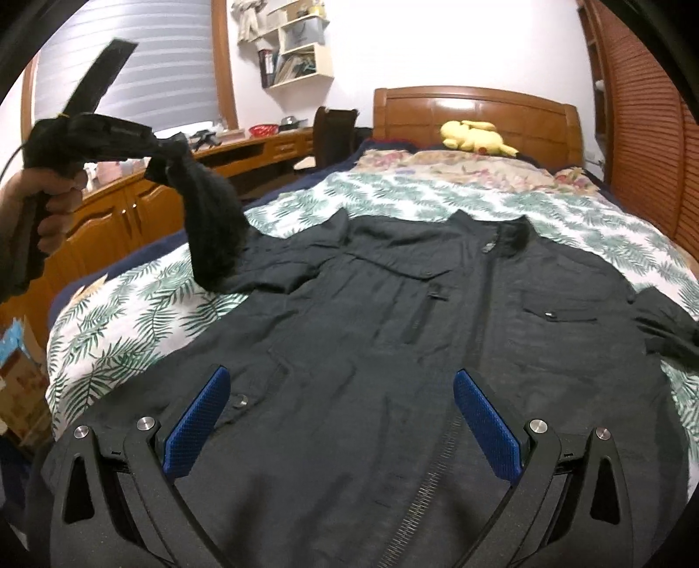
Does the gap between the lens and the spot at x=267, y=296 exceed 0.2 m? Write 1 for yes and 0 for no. 1
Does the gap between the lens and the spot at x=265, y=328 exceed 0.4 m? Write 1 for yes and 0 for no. 0
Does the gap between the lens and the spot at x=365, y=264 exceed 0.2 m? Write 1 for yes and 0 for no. 1
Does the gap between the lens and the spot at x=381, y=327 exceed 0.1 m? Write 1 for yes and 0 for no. 1
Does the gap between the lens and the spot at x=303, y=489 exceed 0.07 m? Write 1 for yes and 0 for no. 1
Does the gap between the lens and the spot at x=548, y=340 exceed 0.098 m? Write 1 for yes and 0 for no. 1
